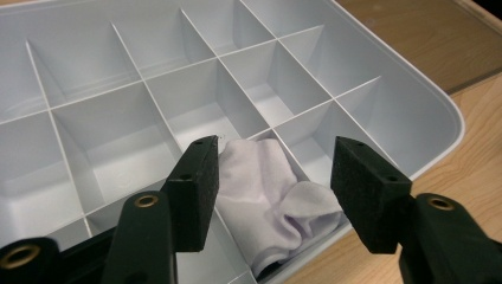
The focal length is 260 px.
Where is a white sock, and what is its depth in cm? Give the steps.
Pixel: (270, 195)
Edge pixels: (239, 140), (300, 245)
Size in the image = sqrt((300 - 239)**2 + (245 - 140)**2) = 121 px
Actual size ~ 7.2 cm
Distance = focal length * actual size / size in the image = 260 * 7.2 / 121 = 15.5 cm
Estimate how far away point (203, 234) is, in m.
0.076
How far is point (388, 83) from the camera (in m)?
0.221
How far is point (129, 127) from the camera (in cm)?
21.5
